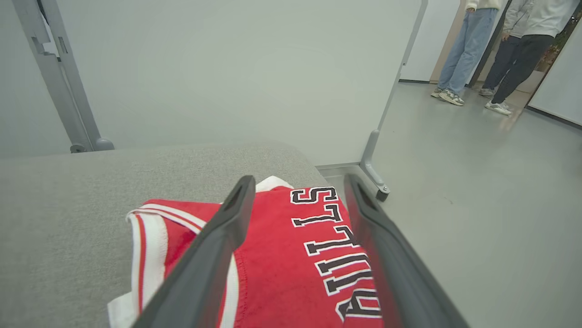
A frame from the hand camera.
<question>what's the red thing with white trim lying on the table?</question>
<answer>it's a sports jersey.</answer>
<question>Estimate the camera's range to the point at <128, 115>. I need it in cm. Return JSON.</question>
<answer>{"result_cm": 62.0}</answer>
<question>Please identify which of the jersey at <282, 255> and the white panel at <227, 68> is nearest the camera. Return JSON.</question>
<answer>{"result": "jersey"}</answer>
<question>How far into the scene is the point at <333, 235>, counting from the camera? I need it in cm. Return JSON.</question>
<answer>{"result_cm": 21.7}</answer>
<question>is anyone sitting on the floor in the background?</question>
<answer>no, the people in the background are standing.</answer>
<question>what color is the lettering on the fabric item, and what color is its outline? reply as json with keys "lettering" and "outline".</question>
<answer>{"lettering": "black", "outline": "white"}</answer>
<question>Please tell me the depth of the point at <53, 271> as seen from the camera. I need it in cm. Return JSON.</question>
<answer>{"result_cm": 19.8}</answer>
